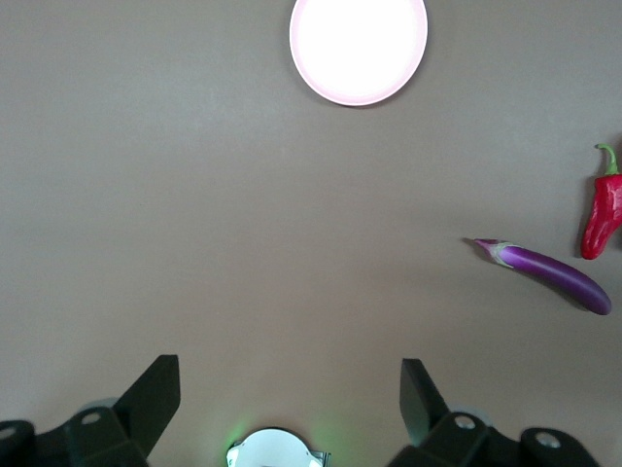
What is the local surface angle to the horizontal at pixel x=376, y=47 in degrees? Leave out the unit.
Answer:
3
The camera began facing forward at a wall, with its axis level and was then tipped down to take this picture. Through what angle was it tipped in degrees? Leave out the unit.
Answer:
77
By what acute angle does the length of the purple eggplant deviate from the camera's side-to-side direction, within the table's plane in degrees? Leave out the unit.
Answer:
26
